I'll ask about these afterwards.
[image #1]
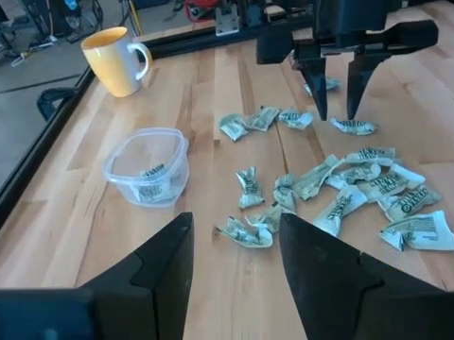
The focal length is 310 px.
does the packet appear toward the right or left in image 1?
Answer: right
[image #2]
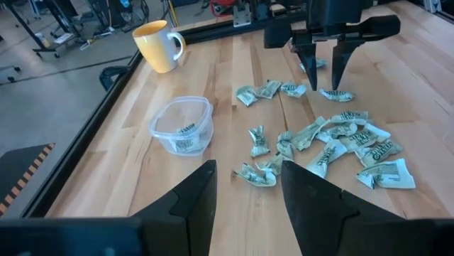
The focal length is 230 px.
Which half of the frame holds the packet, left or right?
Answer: right
